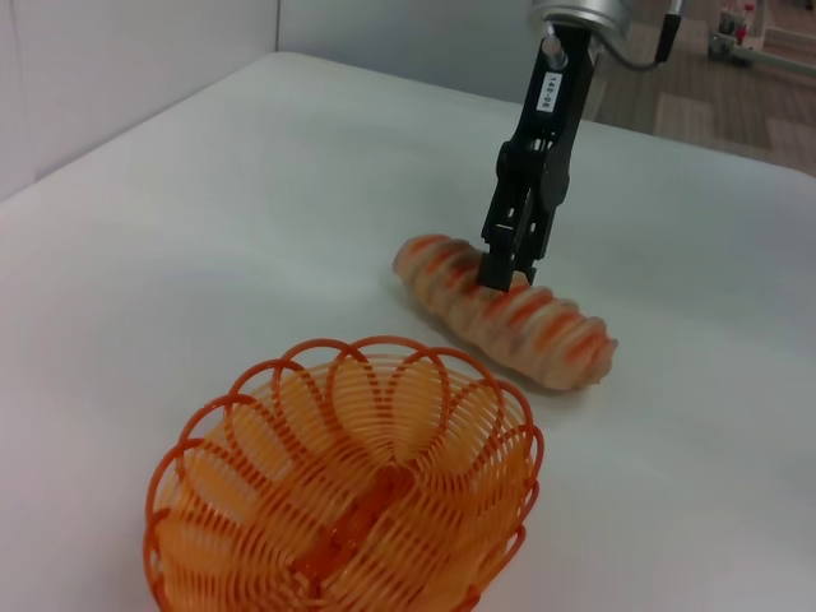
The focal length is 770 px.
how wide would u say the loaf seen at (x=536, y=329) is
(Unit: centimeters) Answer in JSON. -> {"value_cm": 4.8}
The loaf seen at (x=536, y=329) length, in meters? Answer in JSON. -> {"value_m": 0.143}
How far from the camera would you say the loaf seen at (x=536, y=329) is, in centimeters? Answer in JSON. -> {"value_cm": 42.2}
